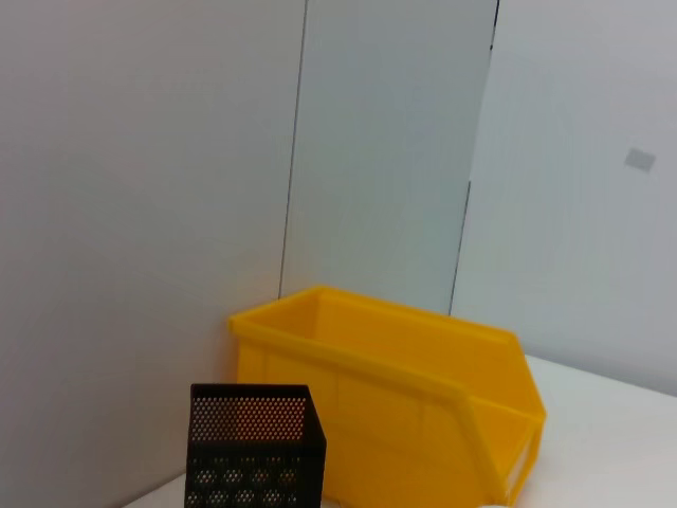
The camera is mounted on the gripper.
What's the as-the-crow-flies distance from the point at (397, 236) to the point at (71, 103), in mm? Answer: 431
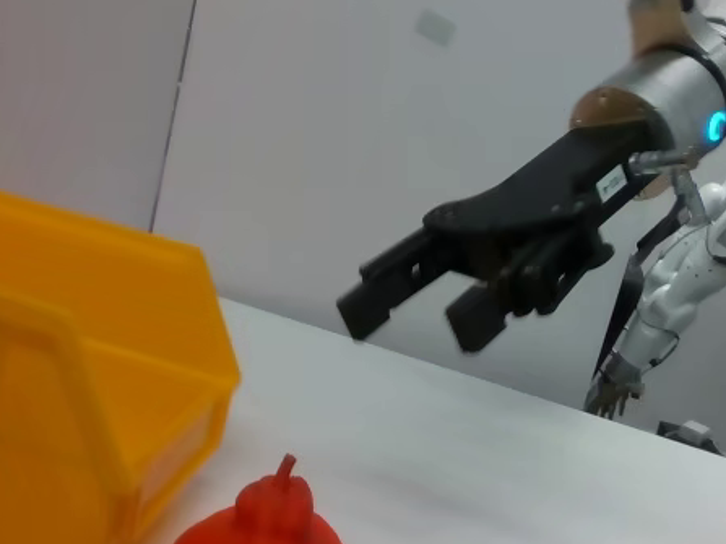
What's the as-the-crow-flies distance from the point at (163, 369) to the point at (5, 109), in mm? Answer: 228
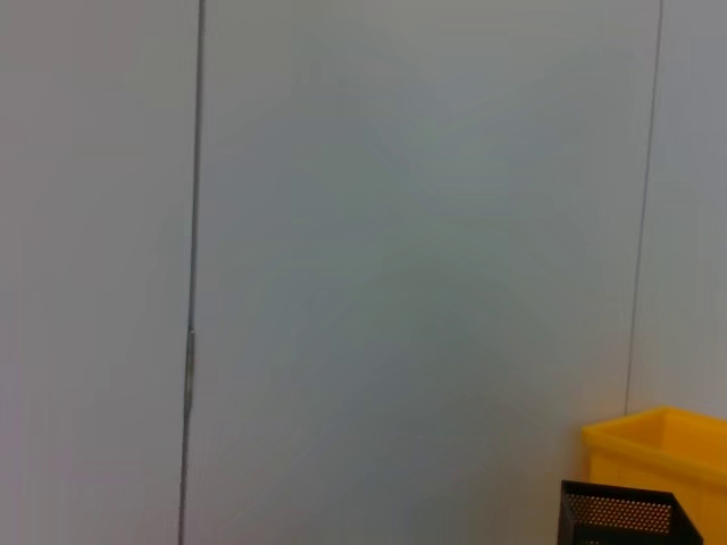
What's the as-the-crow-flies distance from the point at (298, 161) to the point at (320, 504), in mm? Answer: 214
